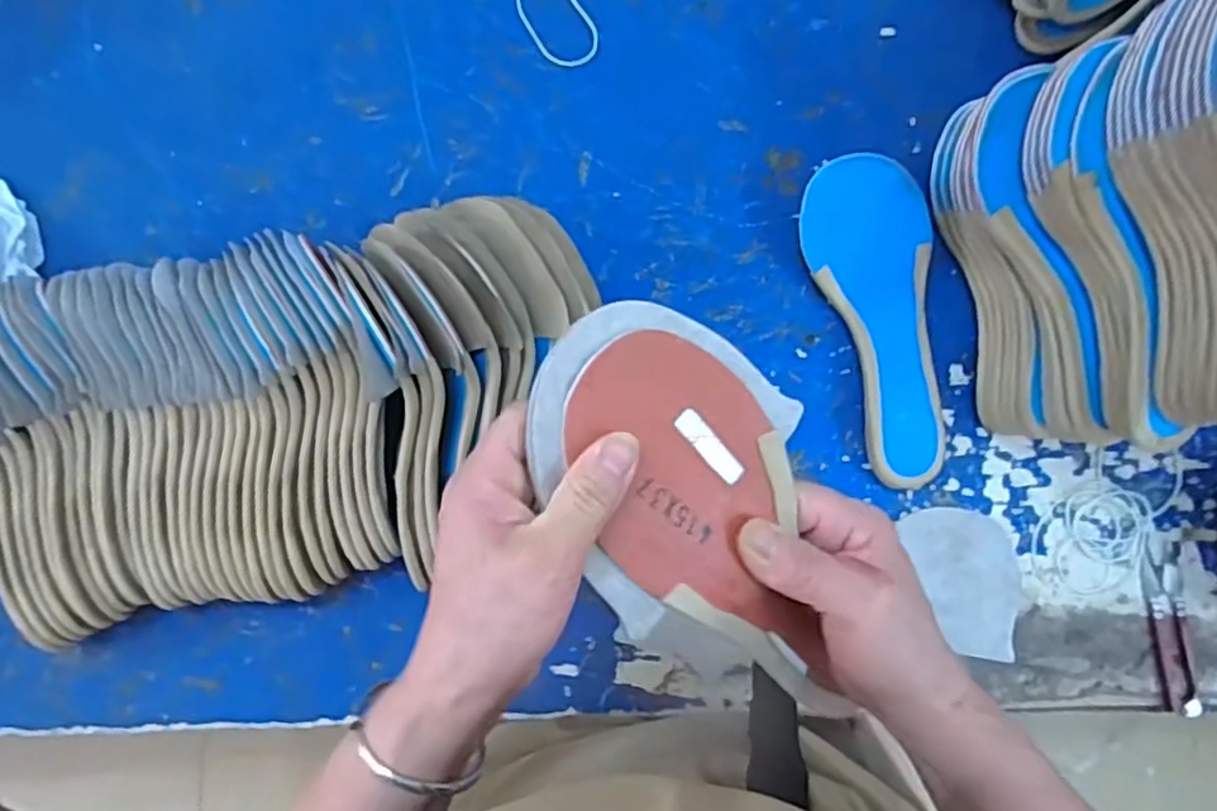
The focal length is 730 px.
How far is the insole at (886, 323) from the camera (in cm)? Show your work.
Edge pixels: (846, 156), (926, 483)
Actual size: about 23.7 cm
Size in the image = sqrt((926 - 846)^2 + (483 - 156)^2) = 337 px
Distance from the camera = focal length * actual size / size in the image = 730 * 23.7 / 337 = 51.3 cm
